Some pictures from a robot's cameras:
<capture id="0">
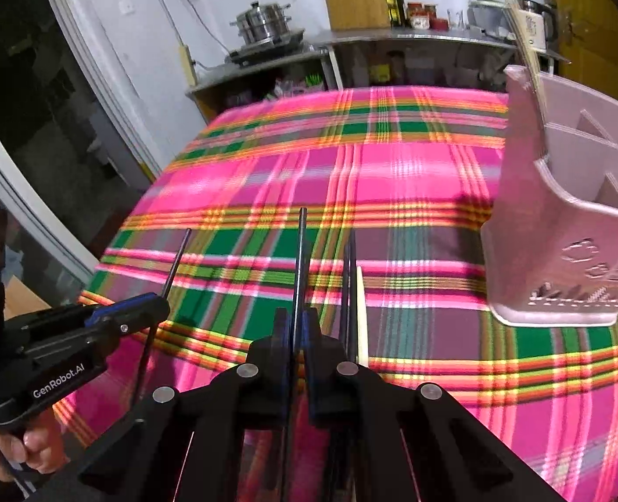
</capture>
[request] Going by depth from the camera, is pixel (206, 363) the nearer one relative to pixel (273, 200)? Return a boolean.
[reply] True
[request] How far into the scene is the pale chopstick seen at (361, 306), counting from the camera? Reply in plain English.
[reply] Around 0.186 meters.
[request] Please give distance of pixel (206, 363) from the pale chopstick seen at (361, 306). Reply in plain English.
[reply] Straight line: 0.128 meters.
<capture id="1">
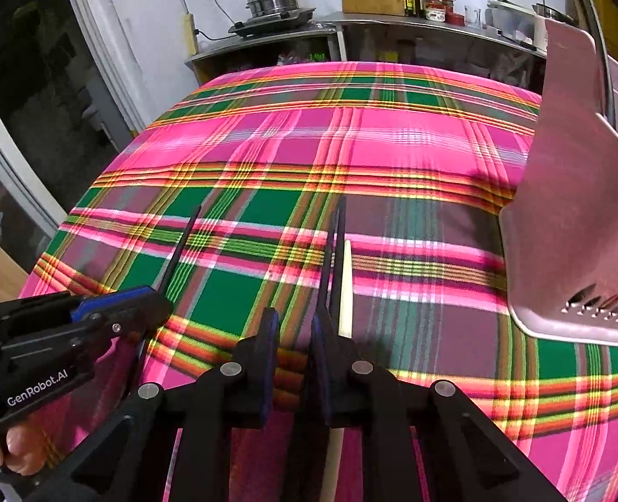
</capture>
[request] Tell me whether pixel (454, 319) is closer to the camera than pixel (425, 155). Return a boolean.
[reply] True
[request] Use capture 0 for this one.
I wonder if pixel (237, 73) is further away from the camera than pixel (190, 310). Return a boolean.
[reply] True
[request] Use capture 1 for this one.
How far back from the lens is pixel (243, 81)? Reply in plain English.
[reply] About 0.410 meters.
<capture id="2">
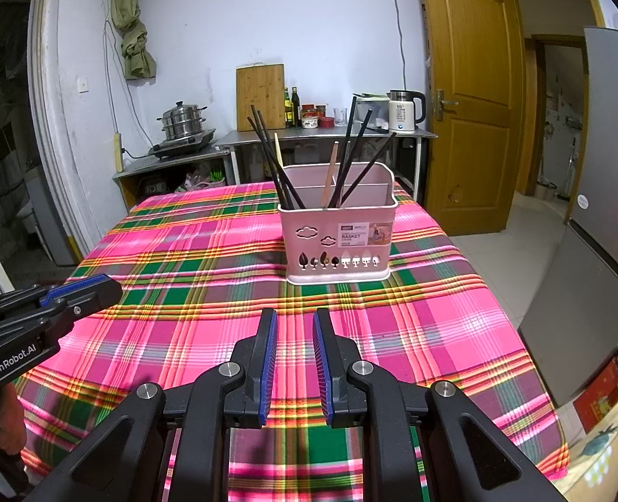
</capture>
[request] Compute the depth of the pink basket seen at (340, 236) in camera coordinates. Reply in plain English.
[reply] 0.336 meters.
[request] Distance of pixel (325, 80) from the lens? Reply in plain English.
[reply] Close to 1.500 meters.
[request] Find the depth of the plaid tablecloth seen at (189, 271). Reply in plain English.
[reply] The plaid tablecloth seen at (189, 271) sits about 0.410 meters away.
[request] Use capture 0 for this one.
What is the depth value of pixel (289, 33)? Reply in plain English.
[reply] Around 0.973 meters.
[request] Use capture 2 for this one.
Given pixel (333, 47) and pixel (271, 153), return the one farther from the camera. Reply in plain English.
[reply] Farther: pixel (333, 47)
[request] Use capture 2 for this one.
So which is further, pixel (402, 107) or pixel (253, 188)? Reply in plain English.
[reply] The more distant is pixel (402, 107).
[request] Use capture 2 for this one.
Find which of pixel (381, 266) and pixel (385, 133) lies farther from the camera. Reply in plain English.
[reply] Pixel (385, 133) lies farther out.
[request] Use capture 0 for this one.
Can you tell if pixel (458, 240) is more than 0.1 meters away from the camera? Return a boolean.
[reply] True
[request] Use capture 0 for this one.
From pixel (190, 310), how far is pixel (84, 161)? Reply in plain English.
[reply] About 3.291 meters, straight-line.
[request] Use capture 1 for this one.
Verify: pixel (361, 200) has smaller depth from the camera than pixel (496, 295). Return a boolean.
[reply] False
